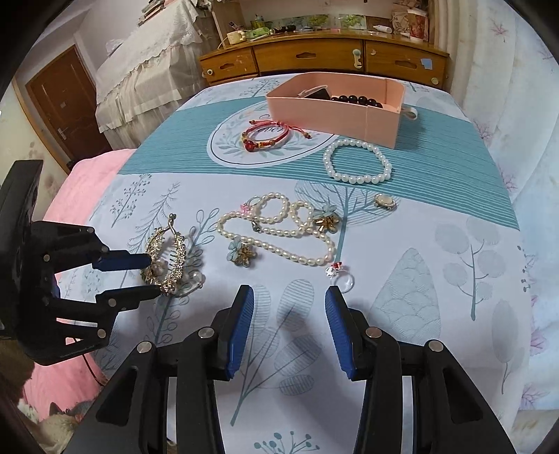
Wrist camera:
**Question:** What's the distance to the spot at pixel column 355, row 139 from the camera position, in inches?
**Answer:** about 9.2in

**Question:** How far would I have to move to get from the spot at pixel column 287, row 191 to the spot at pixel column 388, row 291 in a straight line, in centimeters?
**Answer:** about 12.8cm

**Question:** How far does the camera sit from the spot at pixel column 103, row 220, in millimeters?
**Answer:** about 258mm

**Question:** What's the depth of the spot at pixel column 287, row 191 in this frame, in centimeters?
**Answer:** about 20.4cm

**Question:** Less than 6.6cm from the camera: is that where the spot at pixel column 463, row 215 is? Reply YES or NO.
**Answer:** NO

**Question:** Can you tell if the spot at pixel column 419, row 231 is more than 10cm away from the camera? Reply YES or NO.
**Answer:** YES

